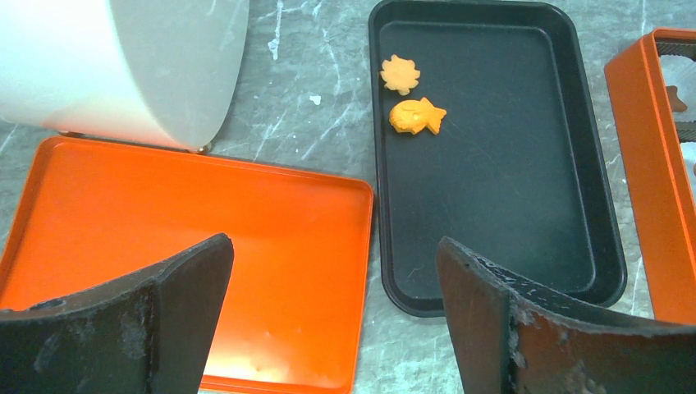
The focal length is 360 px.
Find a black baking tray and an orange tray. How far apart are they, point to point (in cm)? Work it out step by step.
Black baking tray: pixel (496, 184), depth ≈ 37.5 cm
Orange tray: pixel (646, 127), depth ≈ 36.6 cm
Difference in the image plane ≈ 16.5 cm
Depth difference = 37.5 - 36.6 = 0.9 cm
Distance = √(difference in the image plane² + depth difference²) = √(16.5² + 0.9²) = 16.5 cm
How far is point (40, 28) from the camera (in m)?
0.158
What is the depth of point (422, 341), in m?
0.331
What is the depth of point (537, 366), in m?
0.070
